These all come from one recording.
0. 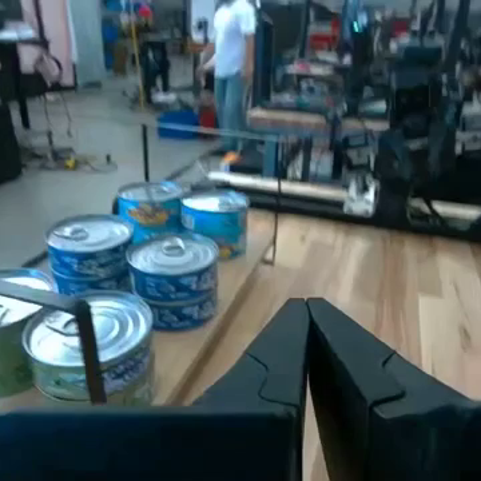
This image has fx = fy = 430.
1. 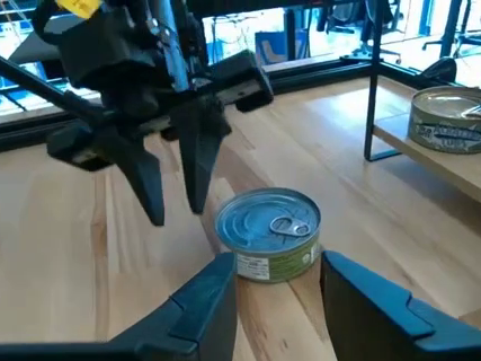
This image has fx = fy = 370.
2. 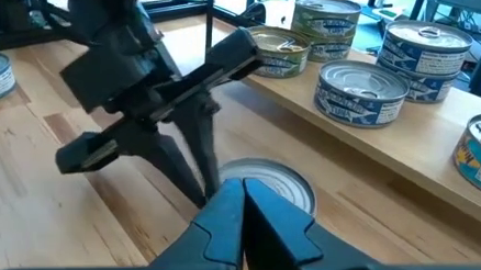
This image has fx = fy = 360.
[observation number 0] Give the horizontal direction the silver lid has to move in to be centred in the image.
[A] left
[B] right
B
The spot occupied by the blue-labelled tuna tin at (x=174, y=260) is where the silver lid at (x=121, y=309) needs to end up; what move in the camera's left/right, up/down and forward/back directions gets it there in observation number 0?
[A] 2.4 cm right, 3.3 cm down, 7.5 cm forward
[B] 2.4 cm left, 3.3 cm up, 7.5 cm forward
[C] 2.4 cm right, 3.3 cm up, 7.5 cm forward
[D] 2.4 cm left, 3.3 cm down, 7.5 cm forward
C
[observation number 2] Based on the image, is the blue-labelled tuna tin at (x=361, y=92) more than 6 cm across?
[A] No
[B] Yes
B
